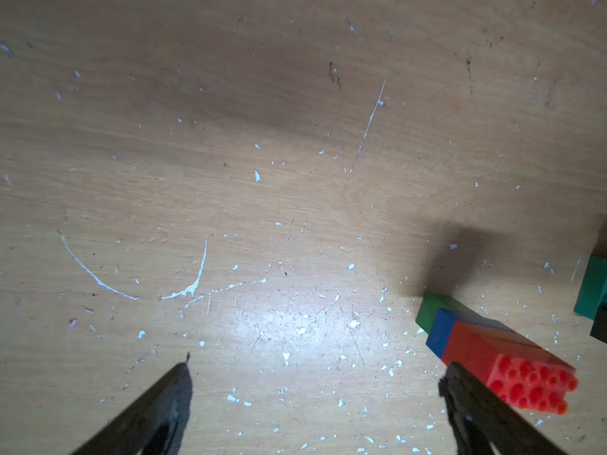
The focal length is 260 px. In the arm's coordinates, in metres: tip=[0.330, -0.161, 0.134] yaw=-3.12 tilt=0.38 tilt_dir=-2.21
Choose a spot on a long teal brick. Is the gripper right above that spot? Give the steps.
Long teal brick: pixel (595, 289)
Going straight down, the gripper lands at: (276, 268)
Error right in the image ≈ 0.335 m
Error up in the image ≈ -0.042 m
Image right, in the arm's axes = (cos(yaw), sin(yaw)) = (cos(-3.12), sin(-3.12)) = (-1.000, -0.022)
Image up, in the arm's axes = (-sin(yaw), cos(yaw)) = (0.022, -1.000)
Move = error right · image right + error up · image up = 0.335 · (-1.000, -0.022) + (-0.042) · (0.022, -1.000) = (-0.336, 0.035) m
New position = tip + move = (0.330, -0.161) + (-0.336, 0.035) = (-0.006, -0.126) m
Distance to move = √((-0.336)² + 0.035²) = 0.338 m
Lined up (within 0.02 m)? 0.338 ≥ 0.02, so no
